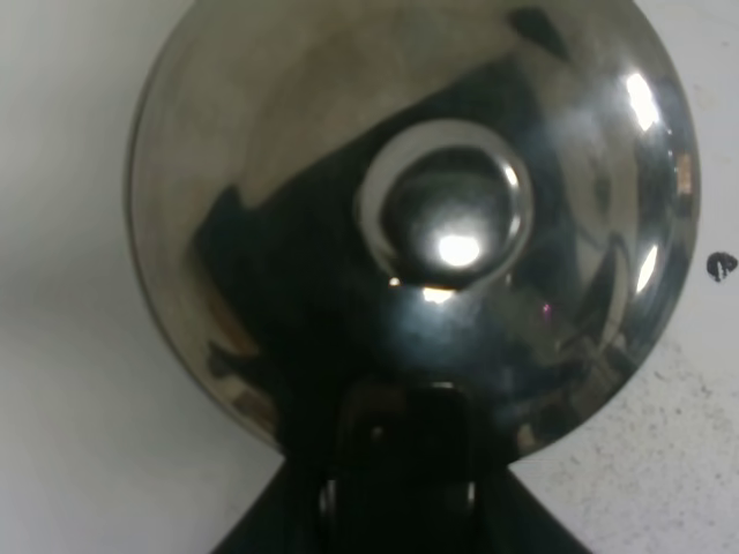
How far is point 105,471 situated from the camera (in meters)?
0.177

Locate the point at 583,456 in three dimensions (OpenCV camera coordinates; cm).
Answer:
(5.3, 4.5, 17.5)

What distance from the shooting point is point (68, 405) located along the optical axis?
17.9 cm

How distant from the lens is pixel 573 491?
0.572 ft

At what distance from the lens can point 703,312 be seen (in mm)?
176

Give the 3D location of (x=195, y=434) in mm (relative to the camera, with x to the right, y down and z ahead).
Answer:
(-43, 40, 176)

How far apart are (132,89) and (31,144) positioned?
0.030 meters

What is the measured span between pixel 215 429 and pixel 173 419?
0.011 m

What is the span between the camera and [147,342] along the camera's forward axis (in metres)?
0.178

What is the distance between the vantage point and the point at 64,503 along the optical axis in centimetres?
17.7

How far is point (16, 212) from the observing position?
0.183m

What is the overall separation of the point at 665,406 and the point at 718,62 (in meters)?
0.088

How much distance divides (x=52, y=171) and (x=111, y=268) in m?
0.030

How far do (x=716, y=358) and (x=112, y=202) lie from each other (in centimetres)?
15.7

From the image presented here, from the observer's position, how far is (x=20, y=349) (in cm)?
18.0

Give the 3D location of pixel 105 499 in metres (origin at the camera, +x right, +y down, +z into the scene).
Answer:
(-0.066, 0.056, 0.177)

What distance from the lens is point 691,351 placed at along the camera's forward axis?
17.6 centimetres
